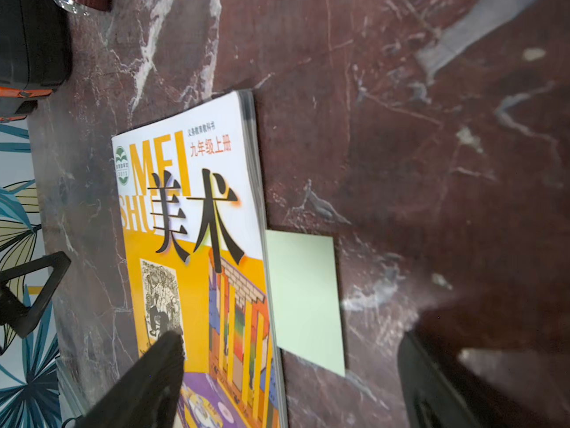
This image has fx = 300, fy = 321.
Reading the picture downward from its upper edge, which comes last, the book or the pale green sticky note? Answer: the pale green sticky note
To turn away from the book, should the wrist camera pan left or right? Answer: right
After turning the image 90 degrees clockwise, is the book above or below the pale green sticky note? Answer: above
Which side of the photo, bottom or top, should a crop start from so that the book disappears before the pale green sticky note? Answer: top
